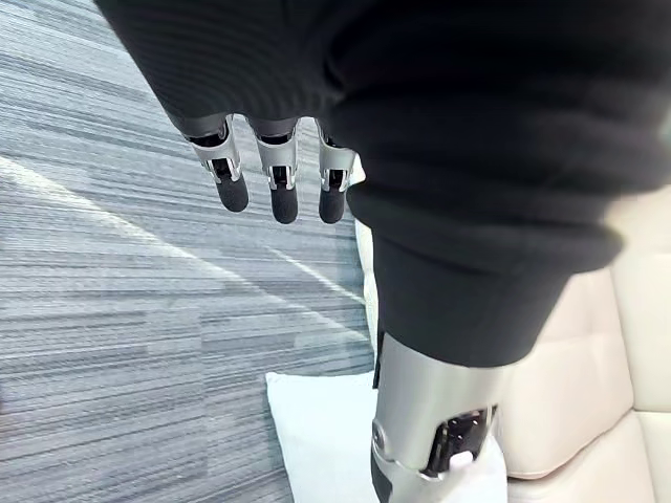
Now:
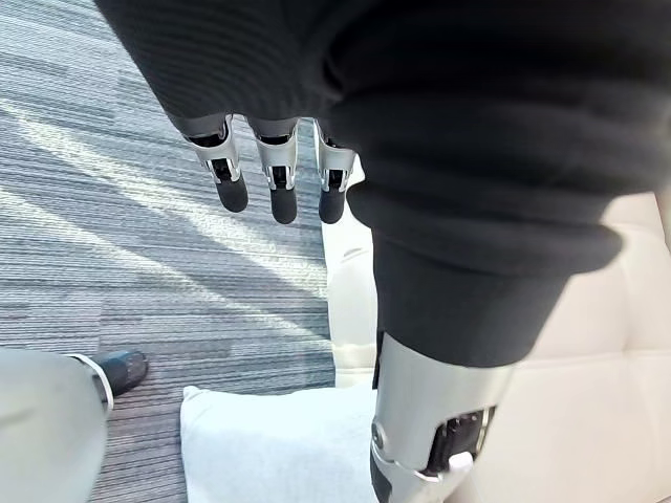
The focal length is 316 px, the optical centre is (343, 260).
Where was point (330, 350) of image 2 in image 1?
[364, 339]
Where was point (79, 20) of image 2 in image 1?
hidden
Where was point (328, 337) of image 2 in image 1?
[364, 328]
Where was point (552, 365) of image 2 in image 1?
[547, 347]
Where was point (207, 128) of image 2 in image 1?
on the gripper
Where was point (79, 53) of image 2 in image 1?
hidden
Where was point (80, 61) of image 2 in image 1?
hidden
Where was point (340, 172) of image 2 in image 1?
on the gripper
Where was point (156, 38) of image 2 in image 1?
on the gripper
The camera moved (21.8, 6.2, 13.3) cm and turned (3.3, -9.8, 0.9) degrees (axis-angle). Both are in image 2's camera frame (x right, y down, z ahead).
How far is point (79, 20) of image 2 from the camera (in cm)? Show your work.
In image 1: hidden, so can't triangulate
Estimated depth ≈ 59.3 cm
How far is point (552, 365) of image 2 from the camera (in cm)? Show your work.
In image 1: (547, 347)
Lens distortion: small
Corrected for the turn = (547, 347) rotated by (-3.3, 9.8, -0.9) degrees = (641, 377)
Disparity in x = 641 − 552 = 89 px
Pixels from centre = 641 − 343 = 298 px
Depth = (focal length × move right − pixels from centre × move ahead) ÷ disparity = (316 × 21.8 − 298 × 13.3) ÷ 89 = (6888.8 − 3963.4) ÷ 89 = 2925.4 ÷ 89 = 32.9 cm
